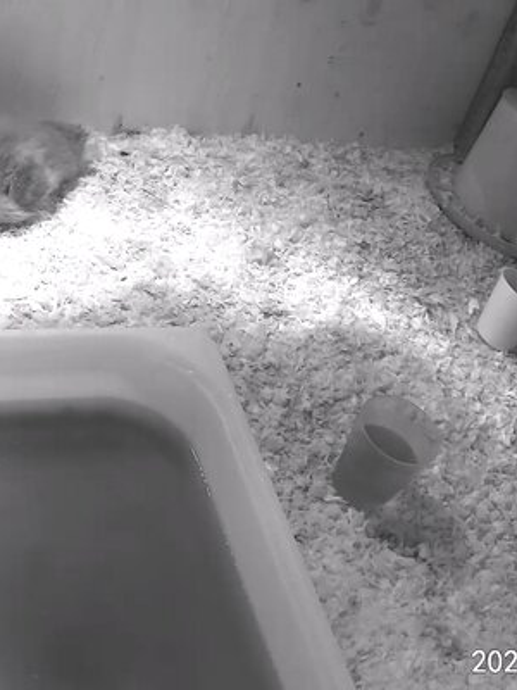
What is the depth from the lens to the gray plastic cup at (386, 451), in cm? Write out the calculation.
Edges: (423, 410), (338, 495)
True size across the line of sight: about 17.8 cm
Size in the image = sqrt((423 - 338)^2 + (495 - 410)^2) = 120 px
Focal length: about 1050 px
Depth = focal length * true size / size in the image = 1050 * 17.8 / 120 = 155.8 cm
